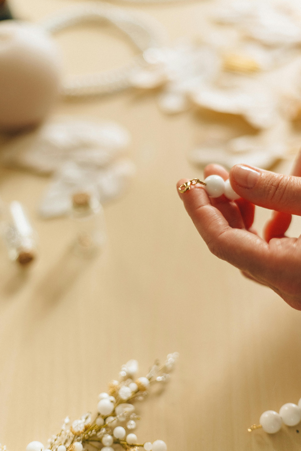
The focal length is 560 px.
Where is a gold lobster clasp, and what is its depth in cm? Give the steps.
Position in the image: (188, 185)
Endpoints: (178, 189), (204, 181)
Span in pixels = sqrt((204 - 178)^2 + (189 - 181)^2) = 27 px
Physical span: about 1.3 cm
Distance = focal length * physical span / span in pixels = 560 * 1.3 / 27 = 27.0 cm
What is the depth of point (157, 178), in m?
0.379
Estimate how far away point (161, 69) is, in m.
0.462
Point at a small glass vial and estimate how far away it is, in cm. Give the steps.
Position in the image: (88, 223)
Endpoints: (84, 191), (92, 255)
Span in pixels = sqrt((92 - 84)^2 + (255 - 191)^2) = 64 px
Physical span: about 3.9 cm
Distance = focal length * physical span / span in pixels = 560 * 3.9 / 64 = 34.1 cm
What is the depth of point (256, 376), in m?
0.279
